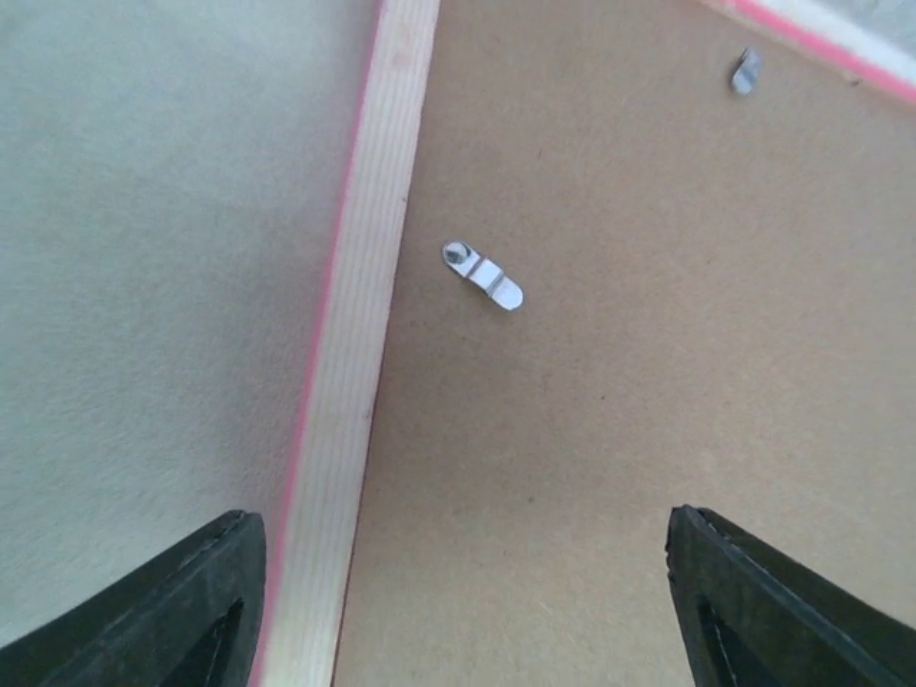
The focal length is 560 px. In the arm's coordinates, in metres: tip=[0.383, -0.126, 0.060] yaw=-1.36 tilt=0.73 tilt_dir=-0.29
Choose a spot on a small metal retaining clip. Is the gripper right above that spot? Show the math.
Small metal retaining clip: pixel (460, 256)
Where the gripper would land: (393, 514)
Gap right in the image ~ 0.018 m
Gap up in the image ~ 0.068 m
Image right, in the arm's axes = (cos(yaw), sin(yaw)) = (cos(-1.36), sin(-1.36)) = (0.209, -0.978)
Image up, in the arm's axes = (-sin(yaw), cos(yaw)) = (0.978, 0.209)
Move = gap right * image right + gap up * image up = 0.018 * (0.209, -0.978) + 0.068 * (0.978, 0.209) = (0.070, -0.003) m
New position = tip + move = (0.383, -0.126) + (0.070, -0.003) = (0.453, -0.129) m
Length of the move = sqrt(0.070**2 + (-0.003)**2) = 0.070 m
Lined up (within 0.02 m)? 0.070 >= 0.02, so no
